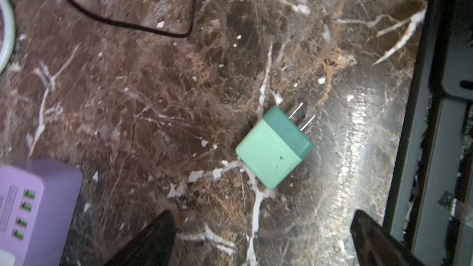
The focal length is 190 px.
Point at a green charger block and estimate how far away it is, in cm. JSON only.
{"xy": [275, 147], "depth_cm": 13.5}
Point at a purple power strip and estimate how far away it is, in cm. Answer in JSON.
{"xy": [37, 187], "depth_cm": 15.2}
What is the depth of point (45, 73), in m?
0.194
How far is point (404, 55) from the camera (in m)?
0.155
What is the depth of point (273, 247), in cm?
15.7
